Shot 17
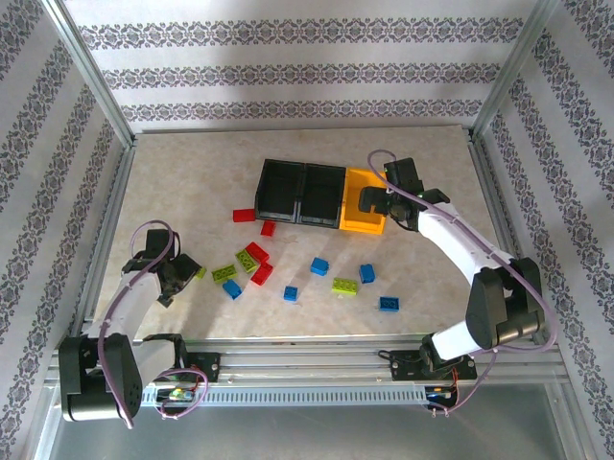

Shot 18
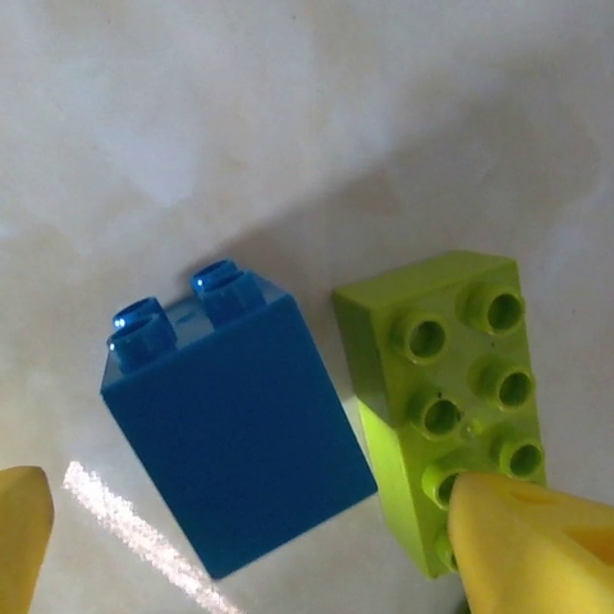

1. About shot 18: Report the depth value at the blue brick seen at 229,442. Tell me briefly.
Depth: 83mm.
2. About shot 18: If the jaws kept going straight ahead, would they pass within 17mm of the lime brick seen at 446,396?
no
